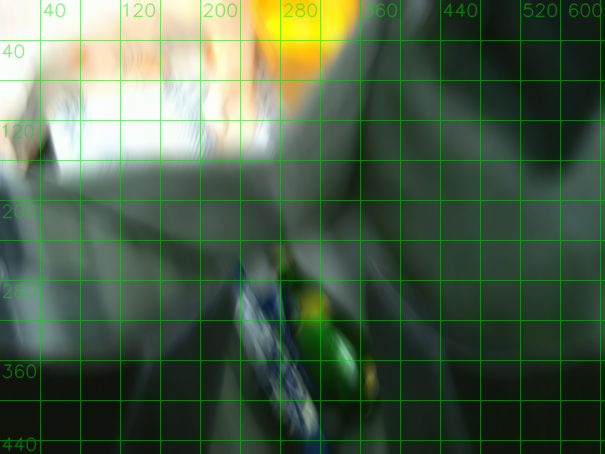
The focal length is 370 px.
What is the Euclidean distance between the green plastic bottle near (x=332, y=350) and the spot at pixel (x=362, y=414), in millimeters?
65 mm

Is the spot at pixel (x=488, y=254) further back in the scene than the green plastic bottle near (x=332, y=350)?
nope

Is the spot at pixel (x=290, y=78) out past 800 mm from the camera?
nope

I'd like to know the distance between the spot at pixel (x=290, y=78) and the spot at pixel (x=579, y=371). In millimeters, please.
435 mm

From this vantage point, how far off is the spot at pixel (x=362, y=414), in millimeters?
346 mm

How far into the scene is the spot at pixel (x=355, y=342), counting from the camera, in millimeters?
361 mm

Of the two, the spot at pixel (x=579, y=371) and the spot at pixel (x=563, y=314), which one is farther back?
the spot at pixel (x=563, y=314)

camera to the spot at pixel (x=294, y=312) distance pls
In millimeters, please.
375 mm

